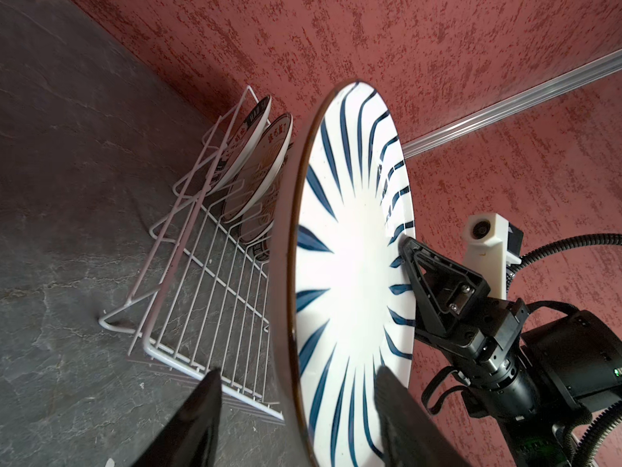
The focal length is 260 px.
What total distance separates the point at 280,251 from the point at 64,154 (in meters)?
0.306

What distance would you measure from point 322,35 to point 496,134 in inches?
24.22

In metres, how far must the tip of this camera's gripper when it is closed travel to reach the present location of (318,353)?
0.026

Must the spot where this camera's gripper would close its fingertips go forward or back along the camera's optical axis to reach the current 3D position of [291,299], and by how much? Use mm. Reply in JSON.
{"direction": "back", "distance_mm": 17}

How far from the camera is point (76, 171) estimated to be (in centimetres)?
25.9

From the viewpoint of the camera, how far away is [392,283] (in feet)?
0.713

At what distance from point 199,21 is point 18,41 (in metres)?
0.222

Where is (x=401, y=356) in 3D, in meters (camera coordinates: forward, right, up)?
(0.213, 0.072, -0.092)

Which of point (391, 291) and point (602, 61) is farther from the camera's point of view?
point (602, 61)

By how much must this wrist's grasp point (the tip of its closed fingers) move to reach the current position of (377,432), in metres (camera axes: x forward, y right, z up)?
(0.066, 0.045, -0.061)

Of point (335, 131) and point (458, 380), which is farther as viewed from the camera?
point (458, 380)

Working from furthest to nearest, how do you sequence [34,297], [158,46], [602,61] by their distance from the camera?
[602,61]
[158,46]
[34,297]

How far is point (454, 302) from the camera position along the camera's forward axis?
0.237 meters

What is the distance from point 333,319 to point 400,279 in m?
0.116

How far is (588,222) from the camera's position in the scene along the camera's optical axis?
672 millimetres

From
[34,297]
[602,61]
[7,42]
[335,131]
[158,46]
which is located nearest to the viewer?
[335,131]

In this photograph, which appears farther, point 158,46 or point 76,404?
point 158,46

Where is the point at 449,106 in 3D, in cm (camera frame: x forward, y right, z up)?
(71.8, 36.7, 31.8)

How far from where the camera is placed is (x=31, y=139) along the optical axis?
230 millimetres

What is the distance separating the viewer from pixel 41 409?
188 mm

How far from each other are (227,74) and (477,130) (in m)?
0.727

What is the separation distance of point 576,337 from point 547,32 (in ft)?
2.062

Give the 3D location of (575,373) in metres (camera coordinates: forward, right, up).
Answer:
(0.235, 0.225, -0.111)

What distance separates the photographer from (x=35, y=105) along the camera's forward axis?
0.789ft

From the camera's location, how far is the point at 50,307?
21.0 cm

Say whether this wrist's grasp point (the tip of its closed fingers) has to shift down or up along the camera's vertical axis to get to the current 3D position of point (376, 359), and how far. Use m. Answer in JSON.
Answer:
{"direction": "down", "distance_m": 0.028}

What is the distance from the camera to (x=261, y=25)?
0.411 meters
